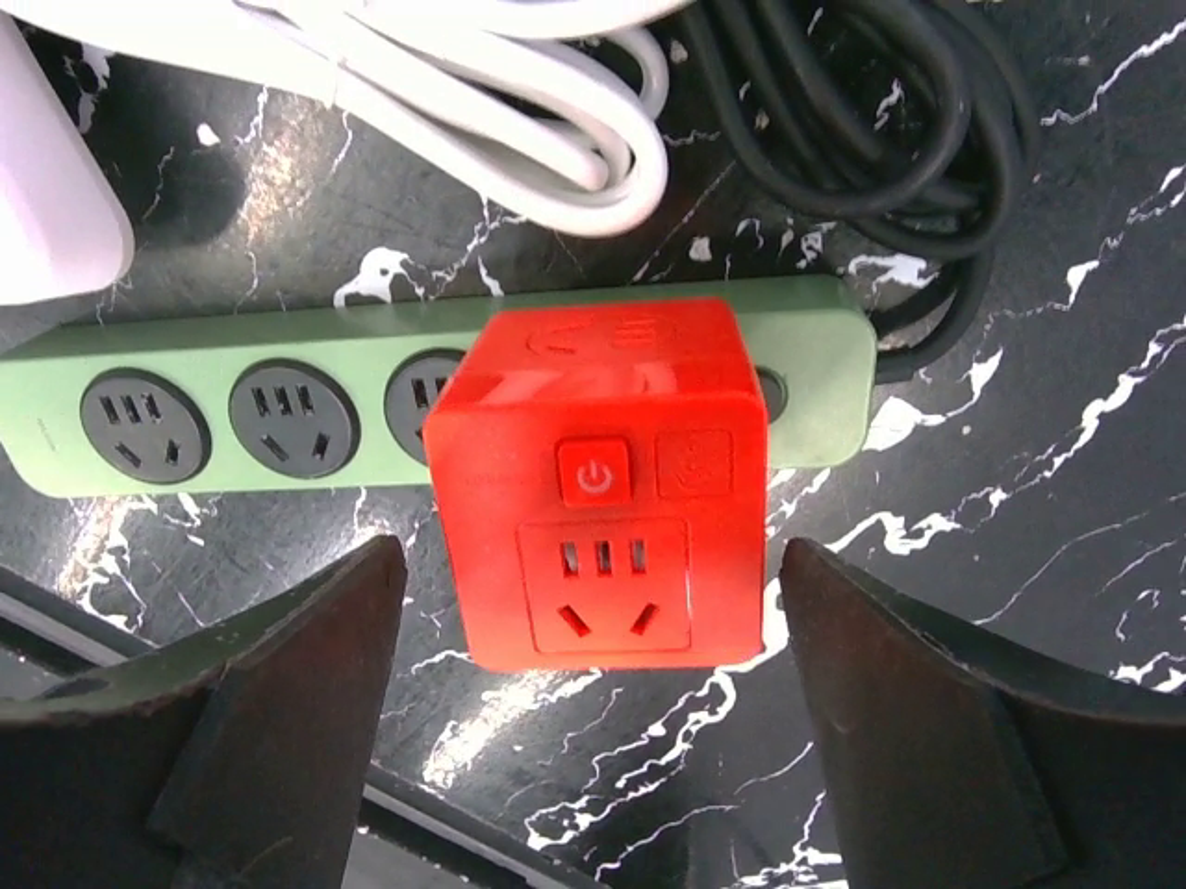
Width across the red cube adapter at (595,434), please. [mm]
Around 60 mm, I'd say.
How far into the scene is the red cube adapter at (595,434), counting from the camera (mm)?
It's about 127 mm away.
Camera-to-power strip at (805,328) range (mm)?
Roughly 178 mm.
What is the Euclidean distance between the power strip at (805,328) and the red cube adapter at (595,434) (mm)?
About 77 mm, straight-line.
